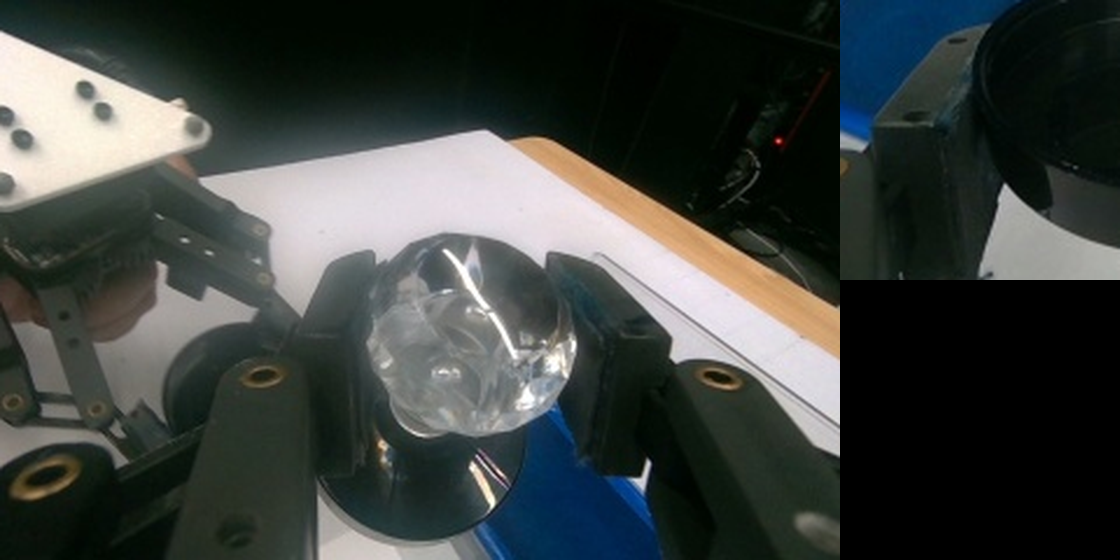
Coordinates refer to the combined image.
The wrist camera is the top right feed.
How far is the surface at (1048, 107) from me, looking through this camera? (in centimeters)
8.1 centimeters
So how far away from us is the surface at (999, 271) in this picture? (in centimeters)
16.8 centimeters
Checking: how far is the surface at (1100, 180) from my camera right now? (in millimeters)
55 millimeters
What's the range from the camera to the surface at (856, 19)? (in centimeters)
21.6 centimeters
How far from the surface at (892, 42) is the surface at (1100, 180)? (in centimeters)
16.0 centimeters
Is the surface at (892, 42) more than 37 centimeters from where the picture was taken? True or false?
false
